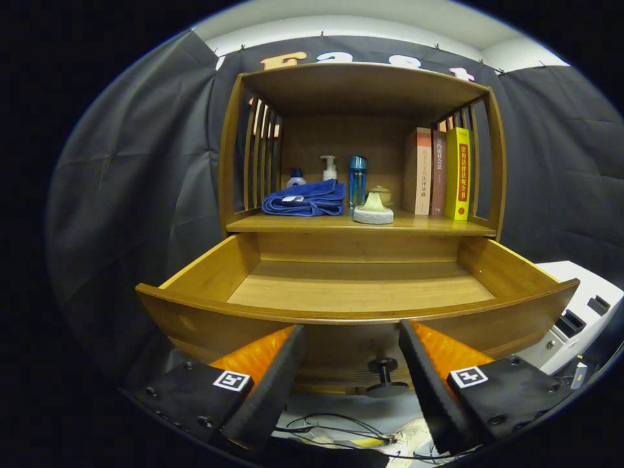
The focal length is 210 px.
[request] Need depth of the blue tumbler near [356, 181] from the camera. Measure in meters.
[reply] Roughly 0.630 m from the viewpoint.
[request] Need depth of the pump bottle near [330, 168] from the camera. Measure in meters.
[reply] Roughly 0.650 m from the viewpoint.
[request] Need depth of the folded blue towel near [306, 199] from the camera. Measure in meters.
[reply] Roughly 0.482 m from the viewpoint.
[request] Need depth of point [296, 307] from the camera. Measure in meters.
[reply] Roughly 0.327 m from the viewpoint.
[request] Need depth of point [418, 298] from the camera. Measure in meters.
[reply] Roughly 0.323 m from the viewpoint.
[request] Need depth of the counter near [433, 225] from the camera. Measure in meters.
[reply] Roughly 0.358 m from the viewpoint.
